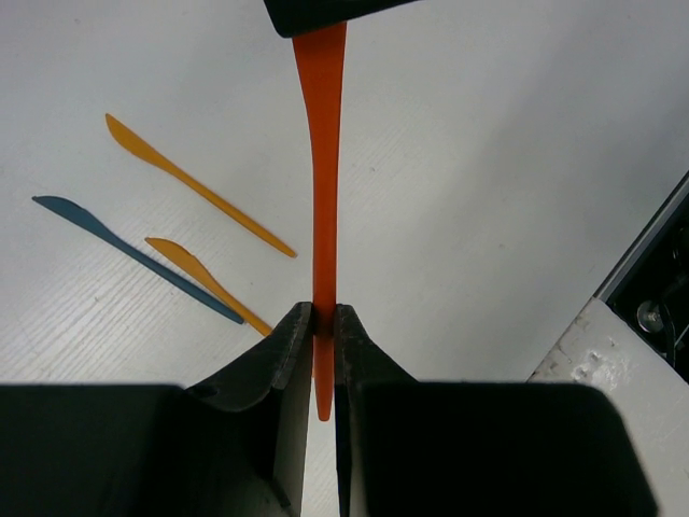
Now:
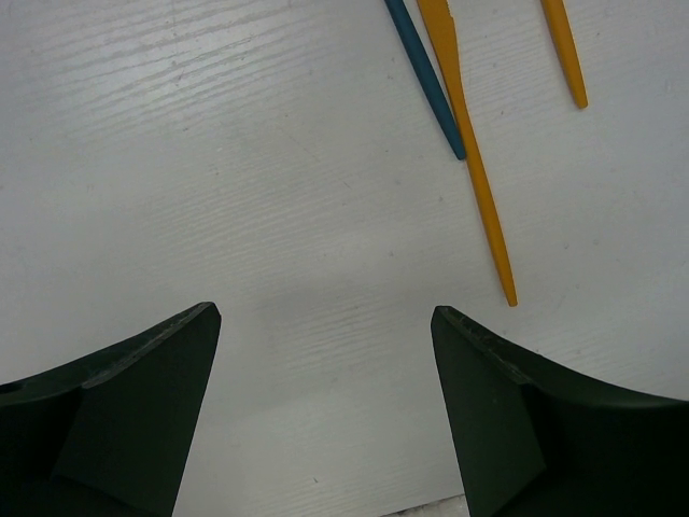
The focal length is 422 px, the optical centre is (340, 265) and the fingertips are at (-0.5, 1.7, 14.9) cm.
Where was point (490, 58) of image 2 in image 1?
[226, 261]
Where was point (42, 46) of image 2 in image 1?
out of view
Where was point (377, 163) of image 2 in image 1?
[195, 354]
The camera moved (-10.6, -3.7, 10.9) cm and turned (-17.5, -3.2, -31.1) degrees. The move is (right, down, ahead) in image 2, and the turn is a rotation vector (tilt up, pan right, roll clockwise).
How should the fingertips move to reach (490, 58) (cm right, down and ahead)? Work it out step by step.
Match in image 1: (226, 261)
Lens distortion: small
With the camera's turn undone = (226, 261) rotated by (17.5, 3.2, 31.1) degrees = (298, 78)
Parallax in x = 298 - 490 = -192 px
Pixels from centre = 298 - 340 = -42 px
Depth = (focal length * move right - pixels from centre * move ahead) / parallax = (422 * (-10.6) - (-42) * 10.9) / (-192) = (-4473.2 - (-457.8)) / (-192) = -4015.4 / (-192) = 20.9 cm
Right of the camera = (x - centre x) * depth / focal length = (490 - 340) * 20.9 / 422 = 7.4 cm
Down from the camera = (y - centre y) * depth / focal length = (58 - 265) * 20.9 / 422 = -10.3 cm
Offset = (right, down, depth) - fingertips = (7.4, -10.3, 20.9) - (-0.5, 1.7, 14.9) = (7.9, -12.0, 6.0) cm
If I closed now, would that point be between the fingertips? no
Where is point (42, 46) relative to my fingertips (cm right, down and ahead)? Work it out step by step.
Match in image 1: out of view, so can't triangulate
Estimated depth ~ 20.0 cm
Right of the camera ~ -14.3 cm
Down from the camera ~ -10.5 cm
Offset = (right, down, depth) - fingertips = (-14.3, -10.5, 20.0) - (-0.5, 1.7, 14.9) = (-13.8, -12.2, 5.1) cm
If I closed now, would that point be between the fingertips? no
